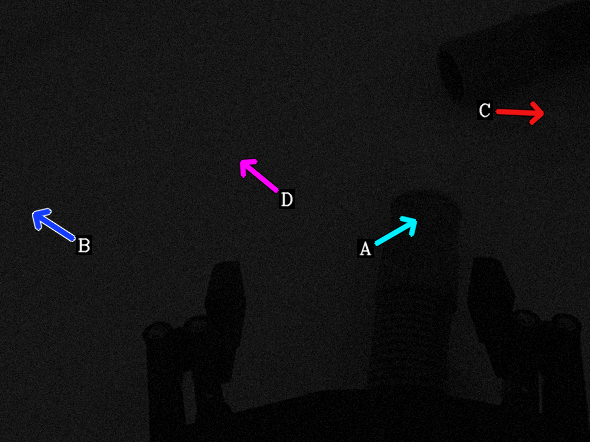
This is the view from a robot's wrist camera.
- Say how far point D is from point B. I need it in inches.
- 2.9 inches.
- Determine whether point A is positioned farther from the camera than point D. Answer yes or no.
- No.
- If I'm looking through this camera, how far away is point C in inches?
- 8.4 inches.
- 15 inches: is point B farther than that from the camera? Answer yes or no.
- No.
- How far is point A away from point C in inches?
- 3.6 inches.
